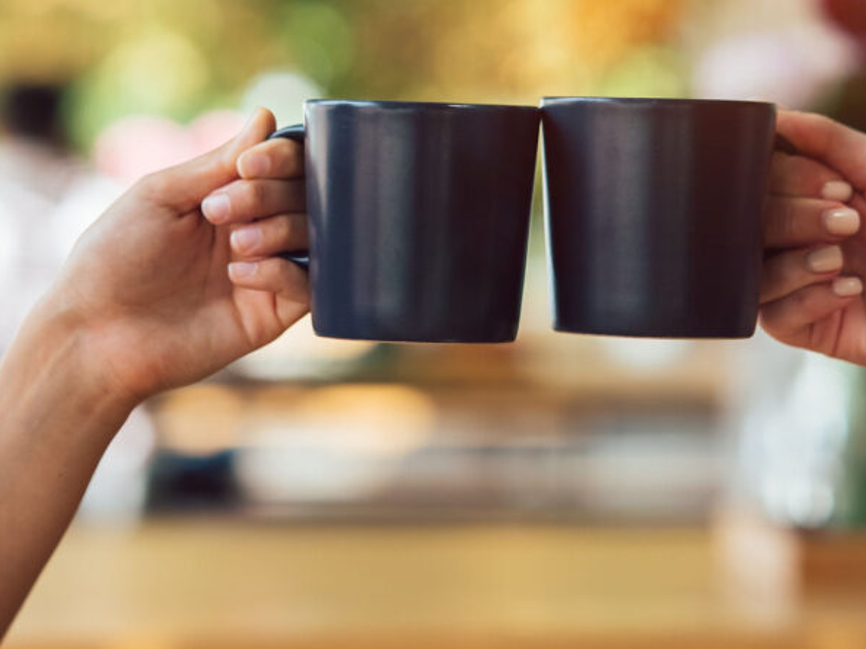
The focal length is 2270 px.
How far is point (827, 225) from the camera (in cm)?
94.1
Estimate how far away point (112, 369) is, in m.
0.980
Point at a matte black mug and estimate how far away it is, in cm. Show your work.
Position in the image: (417, 219)
Endpoints: (406, 102), (429, 339)
Size in pixels = sqrt((429 - 406)**2 + (339 - 102)**2) = 238 px
Physical size ~ 9.2 cm
Distance = focal length * physical size / size in pixels = 2270 * 9.2 / 238 = 87.7 cm
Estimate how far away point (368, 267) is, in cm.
88.1
